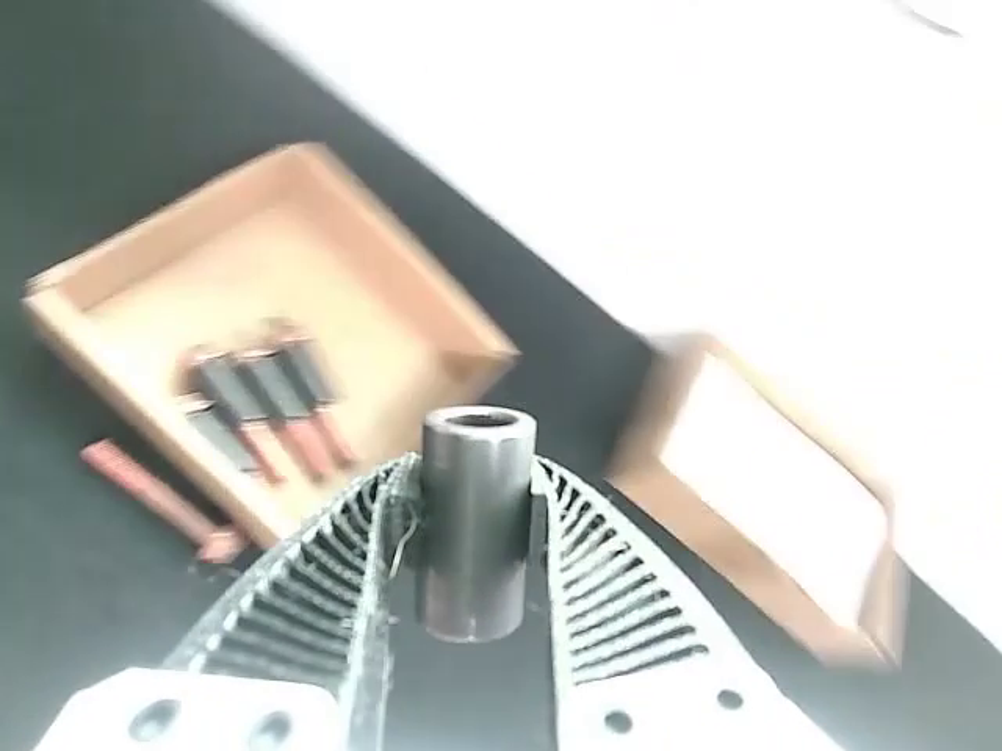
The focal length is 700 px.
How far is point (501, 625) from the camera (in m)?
0.128
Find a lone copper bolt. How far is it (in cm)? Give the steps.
Position in the image: (151, 493)
Endpoints: (84, 449), (235, 556)
Size in the image = √((235 - 84)² + (556 - 449)²) = 185 px
Real size ≈ 8.1 cm
Depth = focal length × real size / size in the image = 700 × 8.1 / 185 = 30.6 cm
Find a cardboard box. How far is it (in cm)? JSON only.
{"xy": [390, 266], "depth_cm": 39.4}
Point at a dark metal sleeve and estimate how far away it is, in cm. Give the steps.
Position in the image: (475, 526)
Endpoints: (420, 519), (531, 529)
Size in the image = √((531 - 420)² + (529 - 519)²) = 111 px
Real size ≈ 2.0 cm
Depth = focal length × real size / size in the image = 700 × 2.0 / 111 = 12.6 cm
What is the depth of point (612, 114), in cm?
40.3
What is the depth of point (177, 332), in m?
0.354
